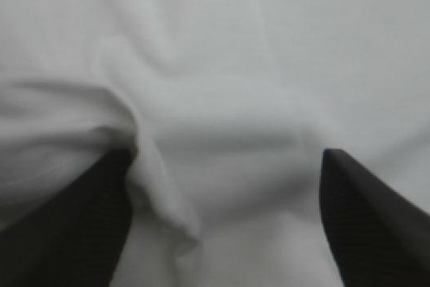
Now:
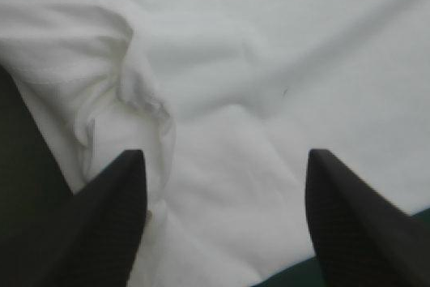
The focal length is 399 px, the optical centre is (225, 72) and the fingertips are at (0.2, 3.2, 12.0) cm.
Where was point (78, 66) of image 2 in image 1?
[60, 169]
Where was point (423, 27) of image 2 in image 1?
out of view
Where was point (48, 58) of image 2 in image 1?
[16, 166]
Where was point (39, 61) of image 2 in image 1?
[2, 171]
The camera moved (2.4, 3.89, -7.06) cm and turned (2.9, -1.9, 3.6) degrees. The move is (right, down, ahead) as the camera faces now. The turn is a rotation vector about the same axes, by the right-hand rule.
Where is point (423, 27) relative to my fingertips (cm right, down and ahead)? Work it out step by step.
Match in image 1: out of view, so can't triangulate
Estimated depth ≈ 22.8 cm
Right of the camera = (x − centre x) × depth / focal length = (423 − 225) × 22.8 / 399 = 11.3 cm
Down from the camera = (y − centre y) × depth / focal length = (27 − 72) × 22.8 / 399 = -2.6 cm
Offset = (right, down, depth) − fingertips = (11.3, -2.6, 22.8) − (0.2, 3.2, 12.0) = (11.1, -5.8, 10.8) cm
Between the fingers? no
